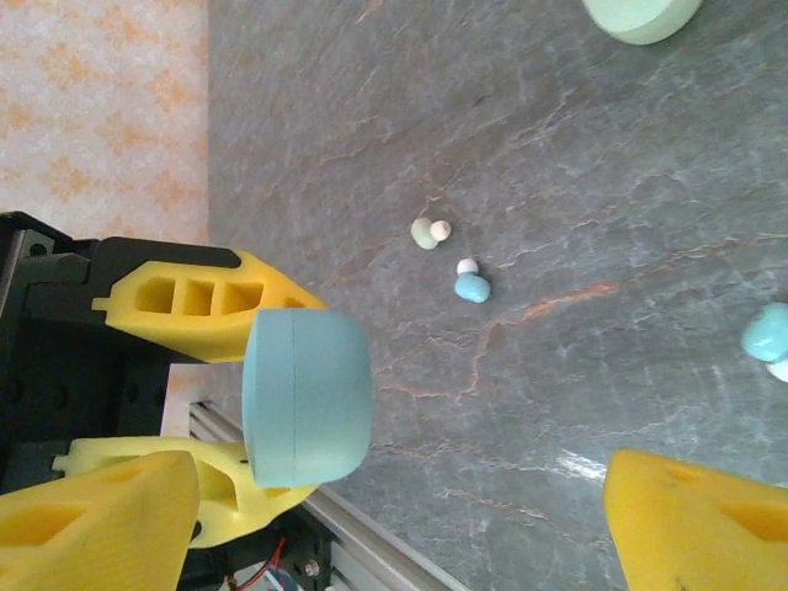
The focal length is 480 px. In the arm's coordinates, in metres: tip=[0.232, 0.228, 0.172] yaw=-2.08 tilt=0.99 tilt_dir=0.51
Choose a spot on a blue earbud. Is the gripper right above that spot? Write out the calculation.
Blue earbud: at (473, 288)
Going straight down, the gripper lands at: (714, 379)
Offset right in the image: about -0.114 m
Offset up in the image: about 0.037 m
Image right, in the arm's axes = (cos(yaw), sin(yaw)) = (cos(-2.08), sin(-2.08)) = (-0.487, -0.873)
Image up, in the arm's axes = (-sin(yaw), cos(yaw)) = (0.873, -0.487)
Move = offset right * image right + offset up * image up = -0.114 * (-0.487, -0.873) + 0.037 * (0.873, -0.487) = (0.088, 0.082) m
Target = tip + move = (0.232, 0.228) + (0.088, 0.082) = (0.320, 0.310) m
Distance to move = sqrt(0.088^2 + 0.082^2) = 0.120 m
Lined up (within 0.02 m)? 0.120 >= 0.02, so no
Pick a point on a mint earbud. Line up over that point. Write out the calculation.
Mint earbud: at (425, 234)
Going straight down, the gripper lands at: (714, 379)
Offset right in the image: about -0.153 m
Offset up in the image: about 0.071 m
Image right, in the arm's axes = (cos(yaw), sin(yaw)) = (cos(-2.08), sin(-2.08)) = (-0.487, -0.873)
Image up, in the arm's axes = (-sin(yaw), cos(yaw)) = (0.873, -0.487)
Move = offset right * image right + offset up * image up = -0.153 * (-0.487, -0.873) + 0.071 * (0.873, -0.487) = (0.136, 0.099) m
Target = tip + move = (0.232, 0.228) + (0.136, 0.099) = (0.368, 0.327) m
Distance to move = sqrt(0.136^2 + 0.099^2) = 0.168 m
Lined up before the move (within 0.02 m)? 0.168 >= 0.02, so no
